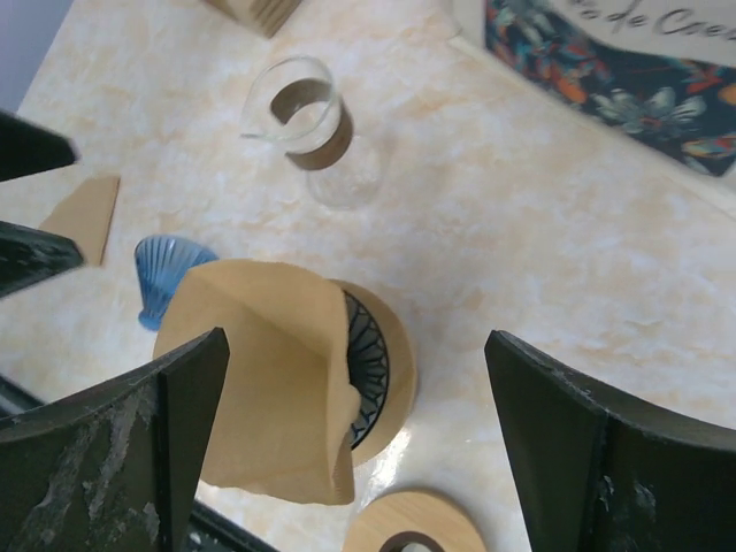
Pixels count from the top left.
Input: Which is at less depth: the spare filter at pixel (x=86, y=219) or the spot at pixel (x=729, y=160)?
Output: the spot at pixel (x=729, y=160)
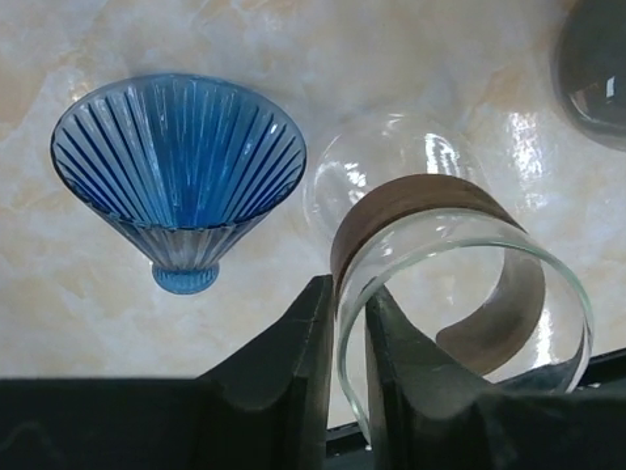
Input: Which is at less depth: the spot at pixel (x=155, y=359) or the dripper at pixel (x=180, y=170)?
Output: the dripper at pixel (x=180, y=170)
